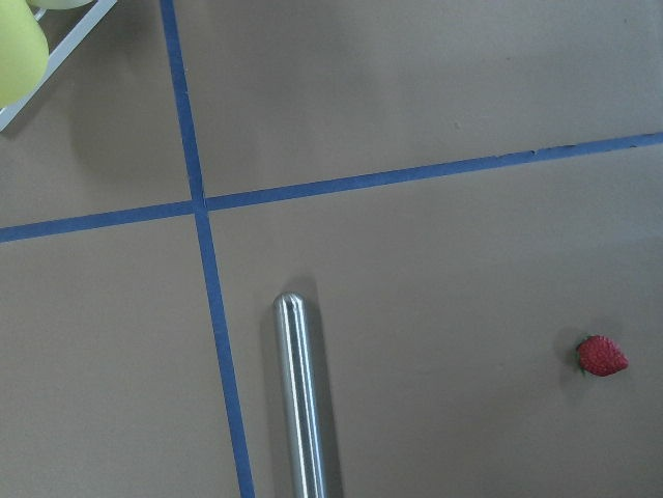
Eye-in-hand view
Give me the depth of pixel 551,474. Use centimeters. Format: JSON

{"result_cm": 37.7}

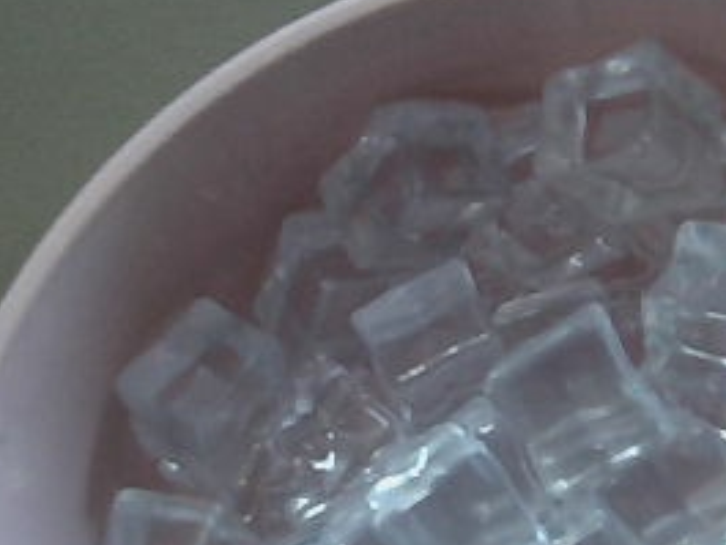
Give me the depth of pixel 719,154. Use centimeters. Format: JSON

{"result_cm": 21.6}

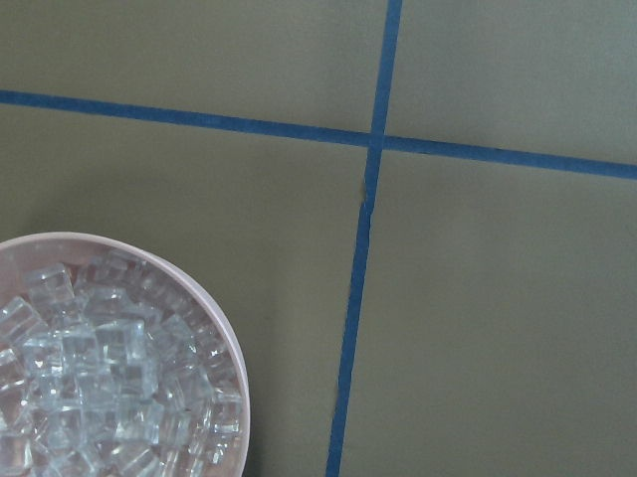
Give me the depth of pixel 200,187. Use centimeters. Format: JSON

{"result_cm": 34.2}

